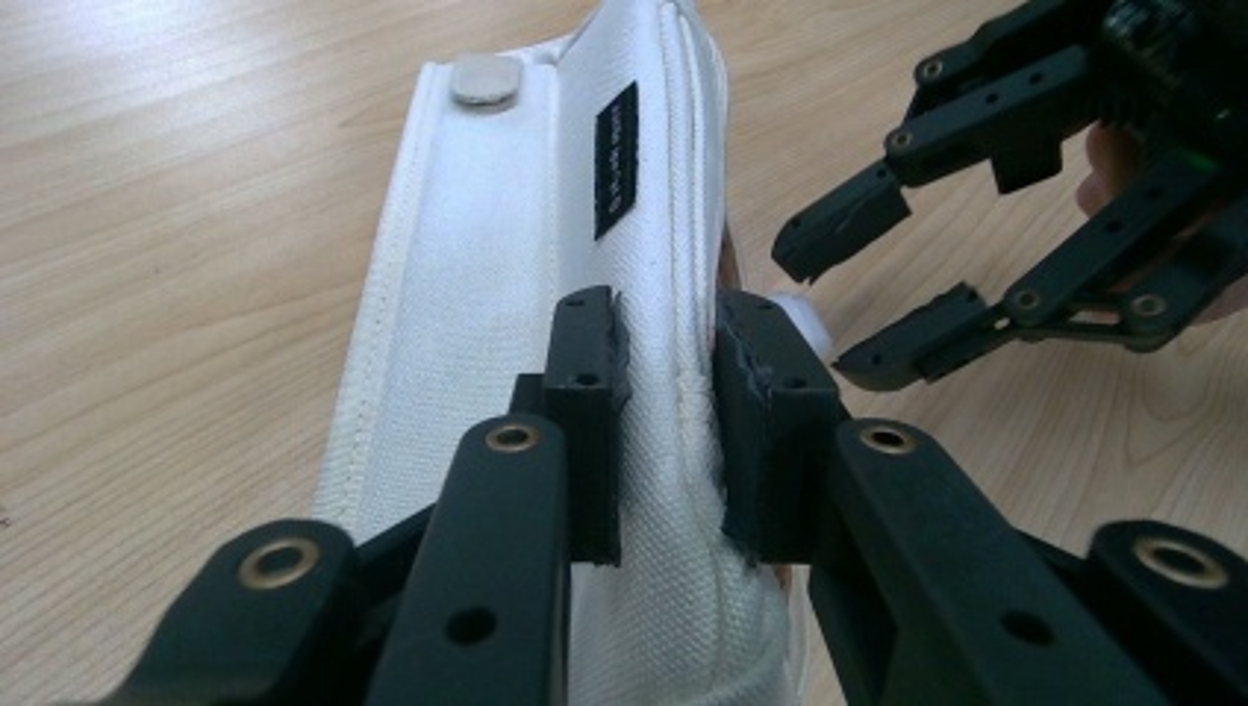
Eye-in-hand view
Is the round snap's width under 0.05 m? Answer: Yep
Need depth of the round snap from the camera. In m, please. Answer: 0.232
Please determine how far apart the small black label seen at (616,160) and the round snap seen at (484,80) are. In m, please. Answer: 0.107
